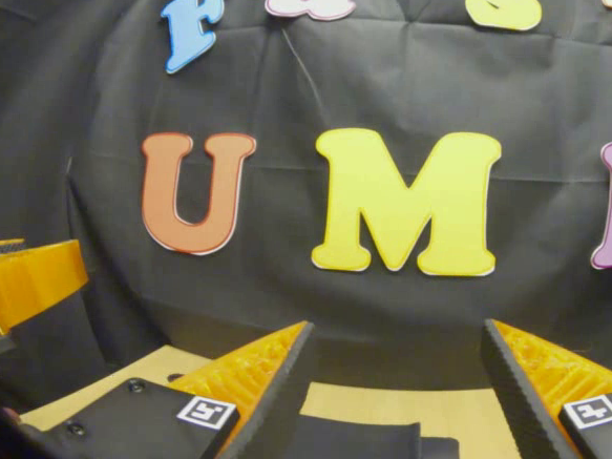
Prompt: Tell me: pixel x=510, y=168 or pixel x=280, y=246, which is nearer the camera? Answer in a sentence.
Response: Of pixel x=510, y=168 and pixel x=280, y=246, the lower depth value goes to pixel x=510, y=168.

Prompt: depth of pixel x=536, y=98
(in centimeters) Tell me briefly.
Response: In camera coordinates, pixel x=536, y=98 has a depth of 41.9 cm.

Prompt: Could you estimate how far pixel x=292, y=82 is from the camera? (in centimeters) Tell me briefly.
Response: Along the camera's viewing axis, pixel x=292, y=82 is 53.0 cm out.

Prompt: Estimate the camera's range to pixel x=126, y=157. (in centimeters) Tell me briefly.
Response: The photo places pixel x=126, y=157 at a depth of 64.3 cm.

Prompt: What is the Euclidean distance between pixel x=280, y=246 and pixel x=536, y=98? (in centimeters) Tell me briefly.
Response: The distance separating pixel x=280, y=246 and pixel x=536, y=98 is roughly 51.5 cm.

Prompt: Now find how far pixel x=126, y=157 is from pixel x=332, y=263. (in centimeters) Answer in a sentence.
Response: Measured in 3D, the distance from pixel x=332, y=263 to pixel x=126, y=157 is 50.1 cm.

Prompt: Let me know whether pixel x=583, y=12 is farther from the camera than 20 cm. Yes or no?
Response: yes

